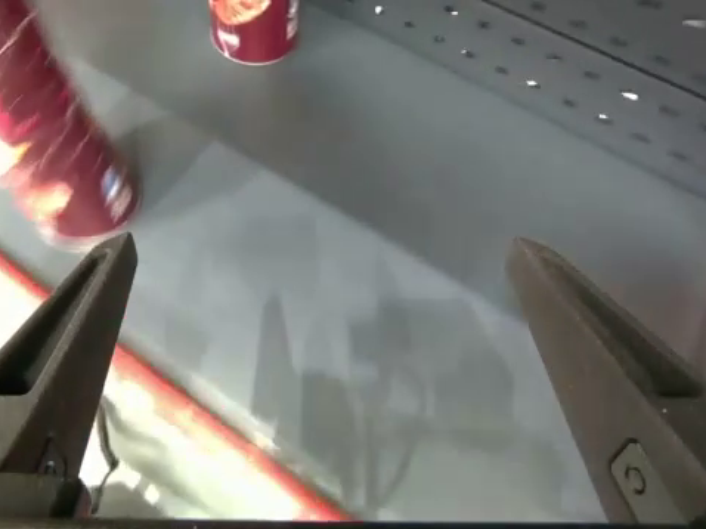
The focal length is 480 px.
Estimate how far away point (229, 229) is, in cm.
31.9
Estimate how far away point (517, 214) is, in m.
0.33
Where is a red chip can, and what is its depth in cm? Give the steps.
Position in the image: (254, 24)
Edges: (211, 32), (297, 32)
Span in the image = 297 - 211 = 86 px
Real span ≈ 6.6 cm
Distance = focal length · real span / span in the image = 480 · 6.6 / 86 = 36.8 cm
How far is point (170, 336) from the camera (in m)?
0.29
